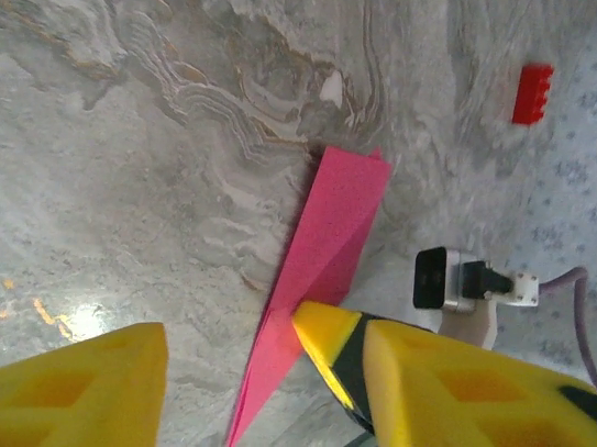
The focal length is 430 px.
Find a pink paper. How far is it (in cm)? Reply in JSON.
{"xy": [344, 199], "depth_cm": 26.4}
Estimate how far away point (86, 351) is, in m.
0.075
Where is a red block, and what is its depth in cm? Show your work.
Position in the image: (534, 81)
Endpoints: (526, 124), (539, 64)
Size in the image = √((539 - 526)² + (124 - 64)²) = 61 px
Actual size ≈ 6.5 cm
Depth = focal length · actual size / size in the image = 430 · 6.5 / 61 = 45.8 cm
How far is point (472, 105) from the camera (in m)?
0.384
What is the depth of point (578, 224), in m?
0.684
